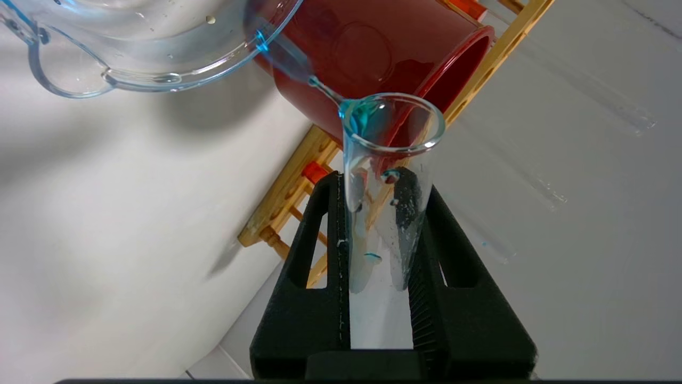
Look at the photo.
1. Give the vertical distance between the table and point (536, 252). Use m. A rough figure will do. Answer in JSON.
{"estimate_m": 0.27}
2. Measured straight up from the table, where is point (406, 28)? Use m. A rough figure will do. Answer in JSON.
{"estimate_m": 0.07}
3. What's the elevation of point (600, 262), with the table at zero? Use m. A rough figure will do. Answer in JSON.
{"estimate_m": 0.33}
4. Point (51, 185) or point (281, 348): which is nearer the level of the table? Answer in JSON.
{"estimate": "point (51, 185)"}
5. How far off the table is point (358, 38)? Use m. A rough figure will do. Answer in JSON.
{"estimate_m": 0.06}
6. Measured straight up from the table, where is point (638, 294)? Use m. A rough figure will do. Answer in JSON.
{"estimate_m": 0.38}
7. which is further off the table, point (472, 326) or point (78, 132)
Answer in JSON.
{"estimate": "point (472, 326)"}
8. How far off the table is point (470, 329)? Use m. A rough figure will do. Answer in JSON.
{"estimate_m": 0.15}
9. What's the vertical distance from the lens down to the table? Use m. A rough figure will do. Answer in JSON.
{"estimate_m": 0.11}
